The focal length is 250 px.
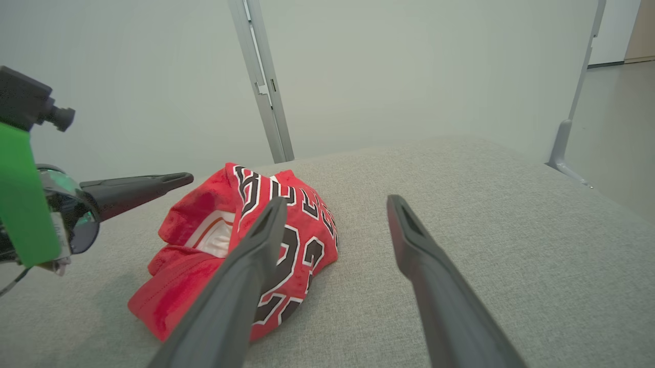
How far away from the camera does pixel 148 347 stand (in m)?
0.219

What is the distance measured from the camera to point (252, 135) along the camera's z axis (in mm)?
808

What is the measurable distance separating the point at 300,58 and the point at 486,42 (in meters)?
0.545

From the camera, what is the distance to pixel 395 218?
98 millimetres

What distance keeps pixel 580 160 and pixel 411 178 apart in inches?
47.44

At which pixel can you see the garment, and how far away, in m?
(302,240), 0.220 m

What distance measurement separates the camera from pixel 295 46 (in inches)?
27.65

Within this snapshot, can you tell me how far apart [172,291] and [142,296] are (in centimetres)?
2.5

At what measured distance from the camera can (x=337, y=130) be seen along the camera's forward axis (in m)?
0.826

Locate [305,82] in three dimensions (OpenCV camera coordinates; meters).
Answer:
(-0.065, -0.305, 0.750)

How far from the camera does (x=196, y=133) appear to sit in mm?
791

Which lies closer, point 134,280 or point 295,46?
point 134,280

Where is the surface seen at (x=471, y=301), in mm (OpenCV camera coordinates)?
(37, 30, 65)

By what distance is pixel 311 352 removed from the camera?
0.201 m

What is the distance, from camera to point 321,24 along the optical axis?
681 millimetres

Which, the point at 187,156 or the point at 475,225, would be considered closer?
the point at 475,225

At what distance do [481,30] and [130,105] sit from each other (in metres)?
1.047
